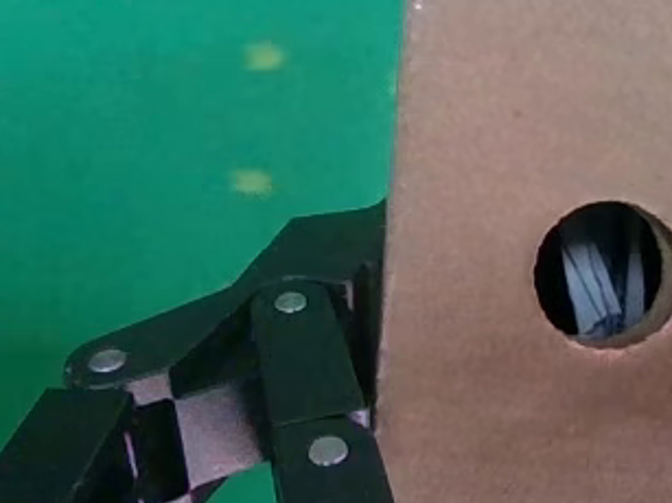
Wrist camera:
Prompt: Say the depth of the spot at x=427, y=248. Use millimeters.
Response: 121 mm

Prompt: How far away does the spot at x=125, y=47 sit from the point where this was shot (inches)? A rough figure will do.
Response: 19 in

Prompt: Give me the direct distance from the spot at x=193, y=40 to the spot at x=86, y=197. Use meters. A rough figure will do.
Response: 0.09 m

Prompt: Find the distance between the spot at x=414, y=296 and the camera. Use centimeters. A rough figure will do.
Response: 12 cm

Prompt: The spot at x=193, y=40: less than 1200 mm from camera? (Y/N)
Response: Y

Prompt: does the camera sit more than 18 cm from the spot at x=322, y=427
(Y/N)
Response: N

